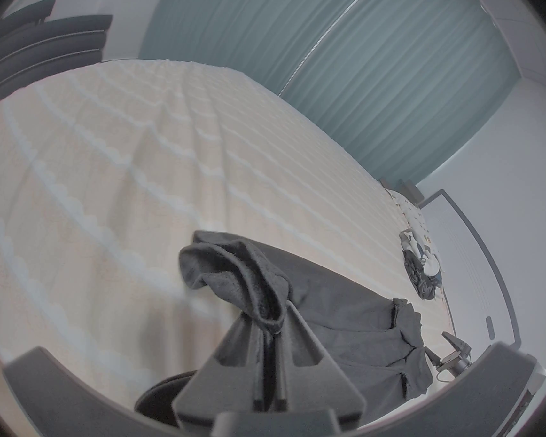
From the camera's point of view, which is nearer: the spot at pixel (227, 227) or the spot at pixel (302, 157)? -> The spot at pixel (227, 227)
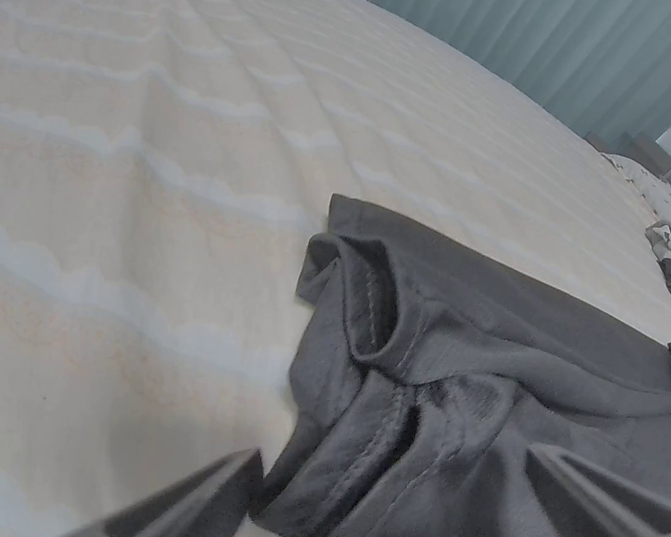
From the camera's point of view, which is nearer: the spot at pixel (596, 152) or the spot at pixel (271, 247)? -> The spot at pixel (271, 247)
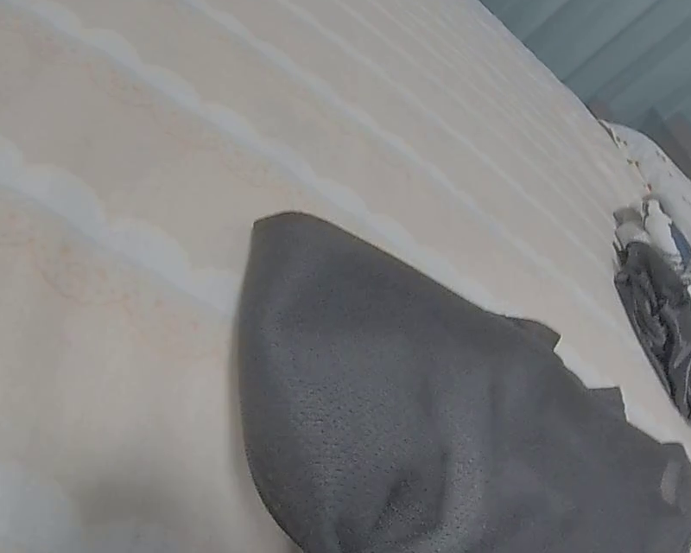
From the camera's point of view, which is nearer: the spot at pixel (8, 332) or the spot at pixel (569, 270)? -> The spot at pixel (8, 332)
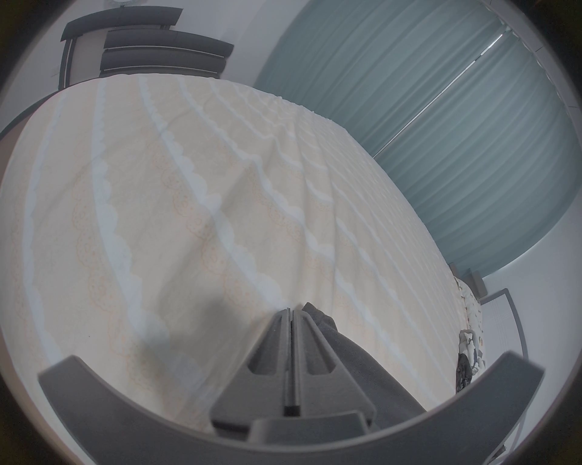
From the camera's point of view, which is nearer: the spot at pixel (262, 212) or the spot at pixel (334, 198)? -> The spot at pixel (262, 212)
